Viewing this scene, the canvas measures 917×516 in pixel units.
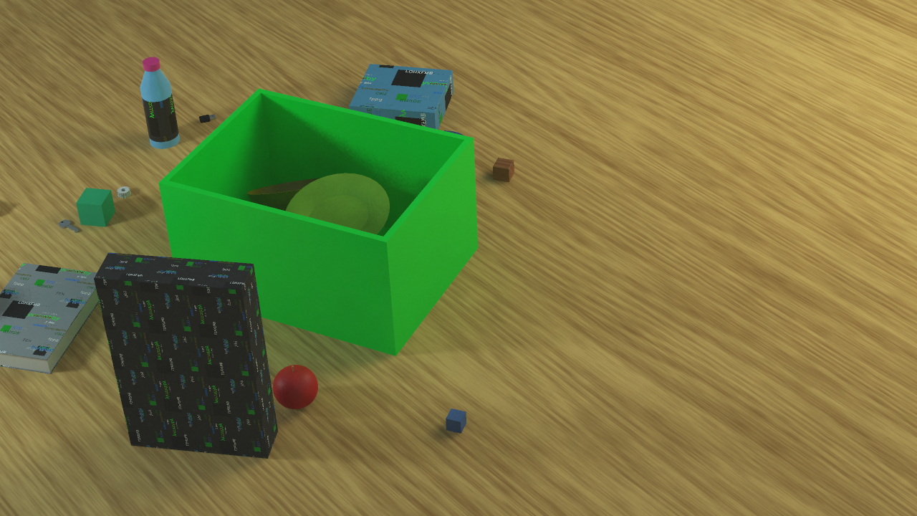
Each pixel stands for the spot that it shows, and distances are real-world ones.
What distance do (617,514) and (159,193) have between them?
3.611 feet

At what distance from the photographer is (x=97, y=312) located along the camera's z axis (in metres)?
2.626

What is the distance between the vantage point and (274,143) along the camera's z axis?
9.115ft

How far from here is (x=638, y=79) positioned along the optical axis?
3129 millimetres

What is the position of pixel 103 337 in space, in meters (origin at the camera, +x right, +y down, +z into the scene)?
(-0.562, 0.126, 2.575)

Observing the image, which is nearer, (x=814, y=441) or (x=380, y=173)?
(x=814, y=441)

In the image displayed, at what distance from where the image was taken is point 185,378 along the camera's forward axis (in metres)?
2.272

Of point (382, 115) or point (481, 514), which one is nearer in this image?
point (481, 514)

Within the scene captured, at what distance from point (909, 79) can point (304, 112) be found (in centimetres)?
118.3

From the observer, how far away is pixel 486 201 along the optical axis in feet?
9.285

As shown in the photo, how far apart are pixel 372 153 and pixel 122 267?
61.0cm

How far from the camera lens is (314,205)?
260.5 centimetres

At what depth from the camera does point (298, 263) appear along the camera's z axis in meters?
2.489

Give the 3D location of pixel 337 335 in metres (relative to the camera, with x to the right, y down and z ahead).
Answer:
(-0.190, 0.122, 2.545)

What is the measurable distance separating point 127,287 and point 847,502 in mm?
1024

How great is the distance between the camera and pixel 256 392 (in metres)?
2.265

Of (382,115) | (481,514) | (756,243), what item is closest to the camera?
(481,514)
